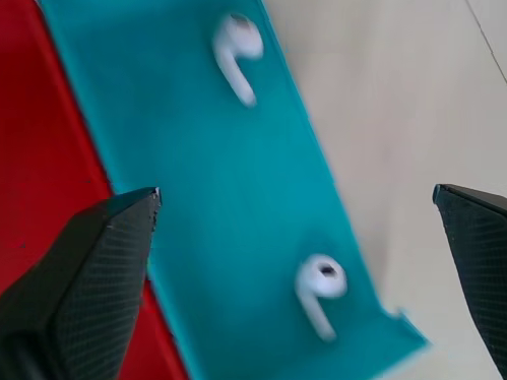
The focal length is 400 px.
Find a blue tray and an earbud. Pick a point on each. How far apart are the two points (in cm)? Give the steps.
Blue tray: at (252, 204), depth ≈ 18.0 cm
Earbud: at (237, 39), depth ≈ 17.4 cm
Difference in the image plane ≈ 7.3 cm
Depth difference = 18.0 − 17.4 = 0.6 cm
Distance = √(difference in the image plane² + depth difference²) = √(7.3² + 0.6²) = 7.3 cm
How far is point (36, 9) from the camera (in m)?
0.156
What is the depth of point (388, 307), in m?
0.187
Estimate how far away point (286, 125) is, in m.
0.190
